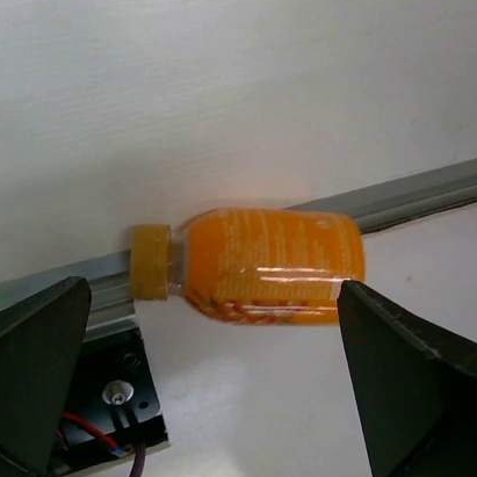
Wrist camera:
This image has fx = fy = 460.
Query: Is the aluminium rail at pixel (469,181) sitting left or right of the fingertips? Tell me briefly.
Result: Right, that's it.
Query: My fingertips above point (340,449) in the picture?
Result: Yes.
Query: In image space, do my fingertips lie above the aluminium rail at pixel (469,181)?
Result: No.
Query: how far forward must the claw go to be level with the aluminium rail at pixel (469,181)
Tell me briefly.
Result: 5.9 inches ahead.
